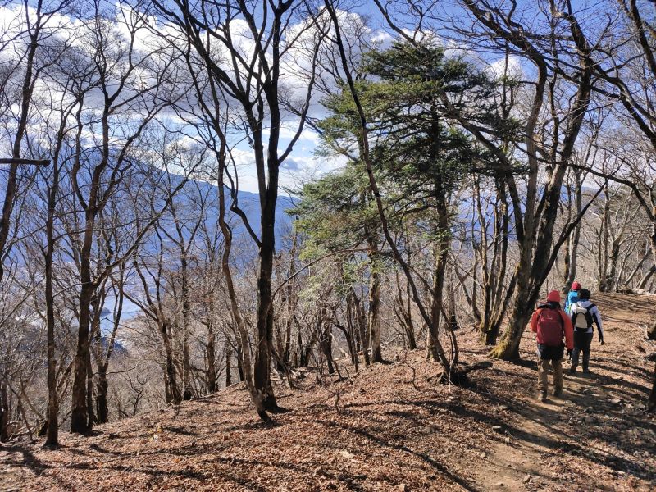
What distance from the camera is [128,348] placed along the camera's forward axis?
70.5 ft

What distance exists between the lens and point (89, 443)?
26.7 feet

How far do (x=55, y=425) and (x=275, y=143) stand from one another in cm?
684

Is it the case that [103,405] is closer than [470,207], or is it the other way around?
[470,207]

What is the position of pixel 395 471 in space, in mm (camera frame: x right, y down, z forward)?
(748, 2497, 4605)

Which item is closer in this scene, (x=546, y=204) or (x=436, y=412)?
(x=436, y=412)

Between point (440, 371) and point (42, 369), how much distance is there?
19190 millimetres

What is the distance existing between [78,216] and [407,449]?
10.4 meters

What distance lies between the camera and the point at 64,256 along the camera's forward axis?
15.3 m

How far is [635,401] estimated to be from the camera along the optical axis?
6.82 meters

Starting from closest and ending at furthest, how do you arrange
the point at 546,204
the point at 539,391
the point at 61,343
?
the point at 539,391 < the point at 546,204 < the point at 61,343

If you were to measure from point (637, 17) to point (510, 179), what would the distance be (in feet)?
11.1

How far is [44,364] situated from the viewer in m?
17.2

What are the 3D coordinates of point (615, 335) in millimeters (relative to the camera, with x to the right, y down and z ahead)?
(7825, 2445, 11344)

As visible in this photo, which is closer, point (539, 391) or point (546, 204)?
point (539, 391)

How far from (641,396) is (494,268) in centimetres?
563

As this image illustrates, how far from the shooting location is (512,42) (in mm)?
5438

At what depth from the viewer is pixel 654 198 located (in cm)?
1064

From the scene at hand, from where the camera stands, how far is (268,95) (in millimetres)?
7535

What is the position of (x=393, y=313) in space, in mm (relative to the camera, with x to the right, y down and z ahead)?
(3320, 3445, 21219)

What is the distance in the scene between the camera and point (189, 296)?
49.2 ft

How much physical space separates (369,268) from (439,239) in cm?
173

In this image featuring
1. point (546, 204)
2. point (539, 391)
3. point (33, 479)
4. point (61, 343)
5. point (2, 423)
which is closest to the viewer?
point (33, 479)
